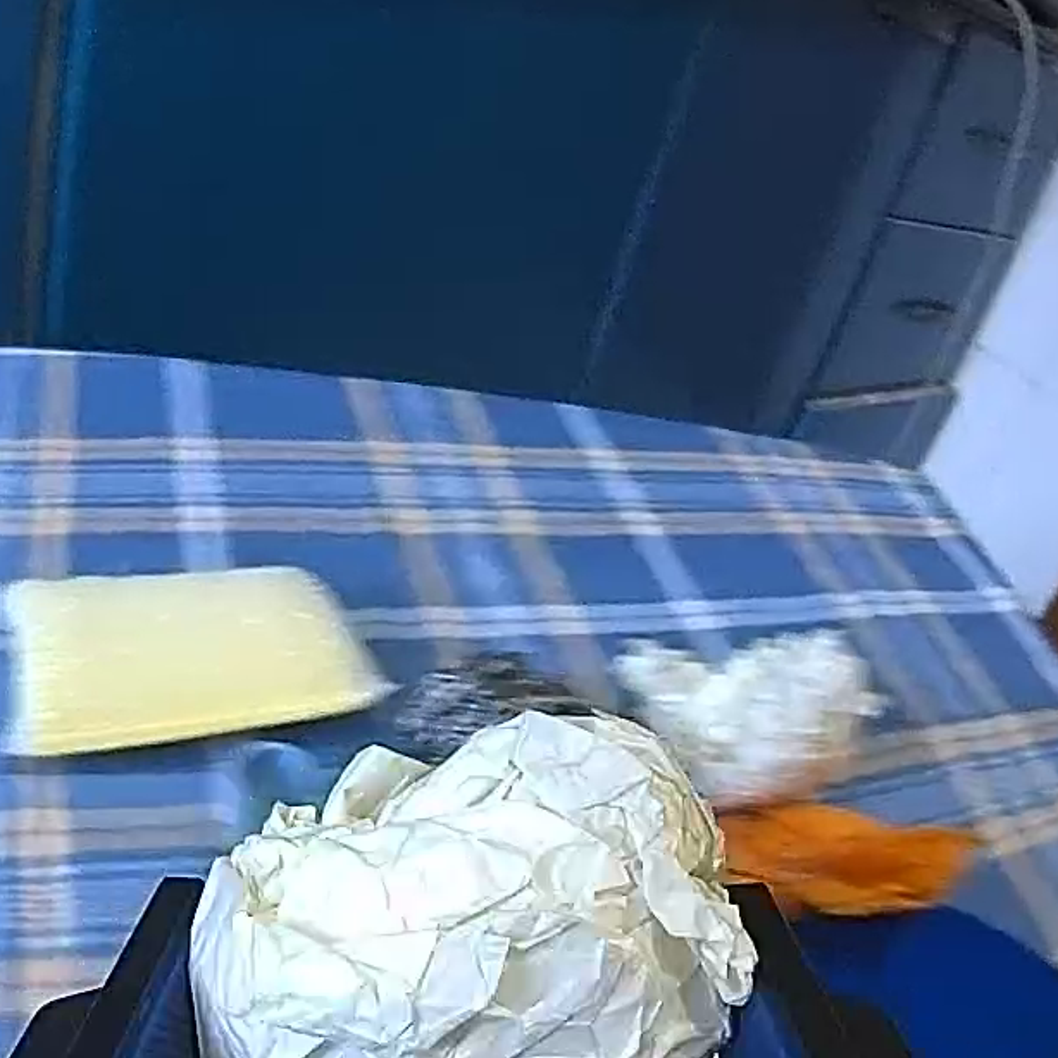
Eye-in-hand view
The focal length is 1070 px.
Prompt: Does this frame include the yellow sponge? Return a boolean.
Response: True

Prompt: Do you have the orange scrap in sight? Return a boolean.
Response: True

Prompt: How far from the camera would you say the white tissue wad at [750, 700] is? Reply in plain English.
Response: Maybe 9.9 inches.

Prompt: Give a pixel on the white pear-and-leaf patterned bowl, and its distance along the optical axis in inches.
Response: No white pear-and-leaf patterned bowl in view, so I can't say.

Prompt: Point to a crumpled cream paper ball.
Response: [483, 967]

